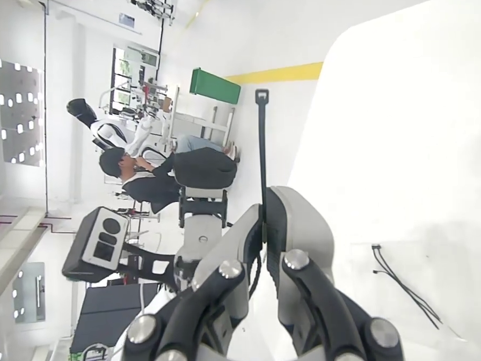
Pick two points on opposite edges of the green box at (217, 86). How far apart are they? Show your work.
Real size ≈ 49.8 cm
Edges: (191, 79), (239, 92)
Size in the image = √((239 - 191)² + (92 - 79)²) = 50 px
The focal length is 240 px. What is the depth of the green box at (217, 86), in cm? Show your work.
Distance = focal length · real size / size in the image = 240 · 49.8 / 50 = 239.0 cm
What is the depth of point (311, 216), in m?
0.105
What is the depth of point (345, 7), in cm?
140.1
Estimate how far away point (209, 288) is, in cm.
8.0
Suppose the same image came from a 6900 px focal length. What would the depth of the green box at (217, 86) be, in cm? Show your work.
Distance = focal length · real size / size in the image = 6900 · 49.8 / 50 = 6872.4 cm
